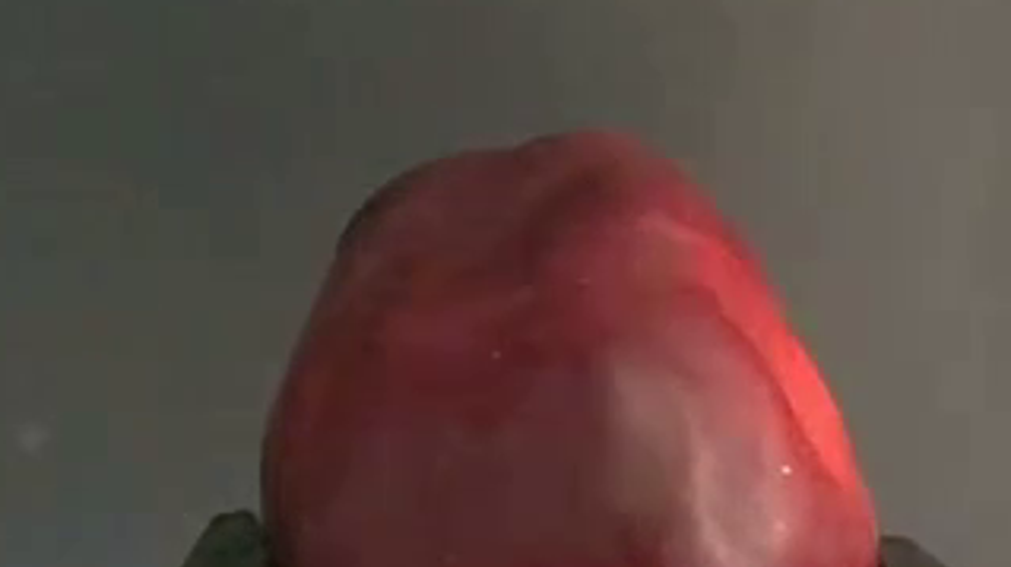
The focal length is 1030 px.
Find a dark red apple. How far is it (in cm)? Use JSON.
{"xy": [568, 505], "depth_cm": 8.4}
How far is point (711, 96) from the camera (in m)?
0.192
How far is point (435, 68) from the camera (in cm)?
19.4
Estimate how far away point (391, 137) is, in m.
0.193
